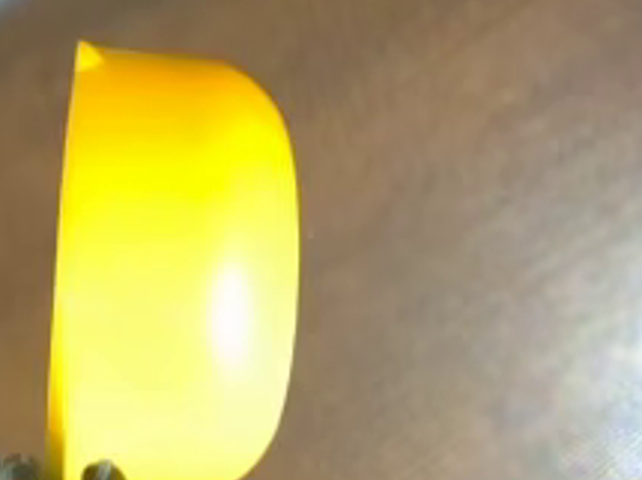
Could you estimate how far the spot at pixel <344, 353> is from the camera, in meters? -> Around 0.331 m.
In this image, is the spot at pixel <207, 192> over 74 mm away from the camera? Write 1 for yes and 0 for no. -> 1
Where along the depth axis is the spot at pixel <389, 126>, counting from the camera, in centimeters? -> I'd say 33.3 cm.
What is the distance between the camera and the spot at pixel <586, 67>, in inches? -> Depth: 13.4 in.
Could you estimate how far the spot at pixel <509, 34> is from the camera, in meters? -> 0.338 m or so.
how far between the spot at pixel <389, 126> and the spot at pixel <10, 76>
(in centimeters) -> Around 12.8 cm.
